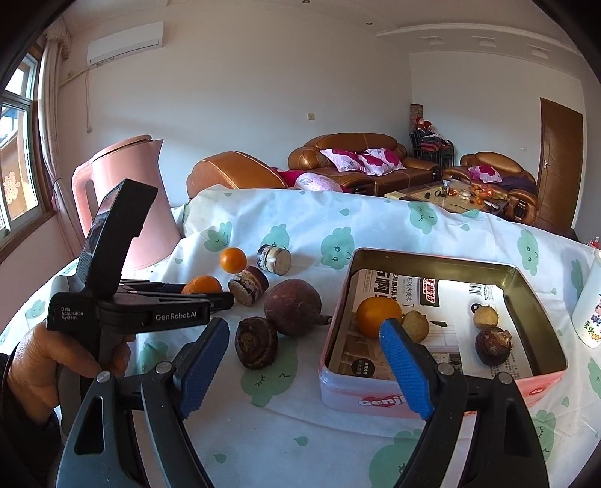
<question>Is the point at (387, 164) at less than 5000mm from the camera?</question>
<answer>yes</answer>
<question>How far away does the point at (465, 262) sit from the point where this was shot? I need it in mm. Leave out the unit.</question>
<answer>204</answer>
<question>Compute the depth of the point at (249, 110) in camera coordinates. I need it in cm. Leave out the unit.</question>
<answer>205.6</answer>
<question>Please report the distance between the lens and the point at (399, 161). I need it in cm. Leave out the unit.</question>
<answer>277.0</answer>
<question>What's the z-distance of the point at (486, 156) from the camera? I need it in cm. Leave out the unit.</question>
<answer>252.9</answer>
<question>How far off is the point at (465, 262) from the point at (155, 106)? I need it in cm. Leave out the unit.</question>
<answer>247.0</answer>
